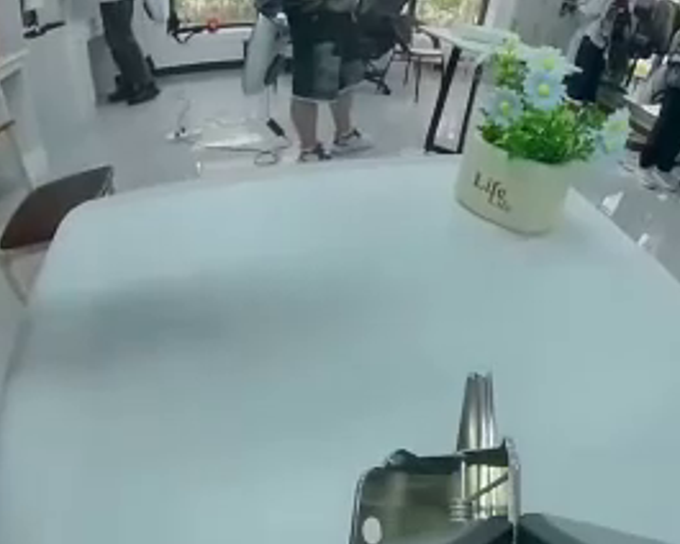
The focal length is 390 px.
Input: Where along the depth axis is pixel 558,429, counting from the camera? Use millimetres.
Output: roughly 210 mm
Input: depth check: pixel 501,70 vs pixel 445,139, which is farther
Output: pixel 445,139
Input: Distance of pixel 653,162 from the lens? Use millimetres.
Output: roughly 2371 mm
Input: Estimate the true distance between pixel 445,139 and pixel 224,427. Use millimetres.
Output: roughly 2618 mm
Input: For the log: distance between pixel 653,162 and pixel 501,70? Use millimetres.
Output: roughly 3091 mm
Input: Tell me the distance from the camera to pixel 419,442. Use millimetres.
Output: roughly 219 mm
Input: How far off is pixel 357,144 from whoever took this picture? Use millimetres.
Output: roughly 2478 mm
